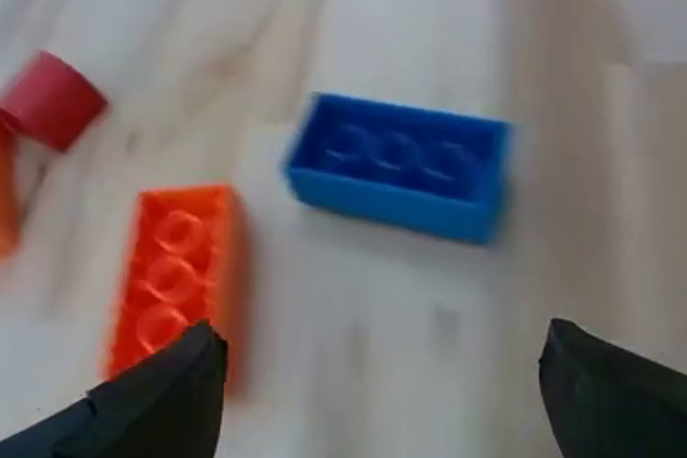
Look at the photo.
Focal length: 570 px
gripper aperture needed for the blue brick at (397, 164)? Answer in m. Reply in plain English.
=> A grasp on the blue brick at (397, 164) requires a jaw opening of about 0.037 m.
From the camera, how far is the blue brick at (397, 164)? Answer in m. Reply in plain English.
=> In camera coordinates, the blue brick at (397, 164) has a depth of 0.174 m.
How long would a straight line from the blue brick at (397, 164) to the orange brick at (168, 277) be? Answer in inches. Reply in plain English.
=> Measured point to point, the blue brick at (397, 164) and the orange brick at (168, 277) are 3.0 in apart.
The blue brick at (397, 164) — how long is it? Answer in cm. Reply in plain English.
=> Judging from the image, the blue brick at (397, 164) is about 6.6 cm long.
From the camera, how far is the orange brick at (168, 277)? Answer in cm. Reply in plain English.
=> Relative to the camera, the orange brick at (168, 277) sits at a depth of 16.9 cm.
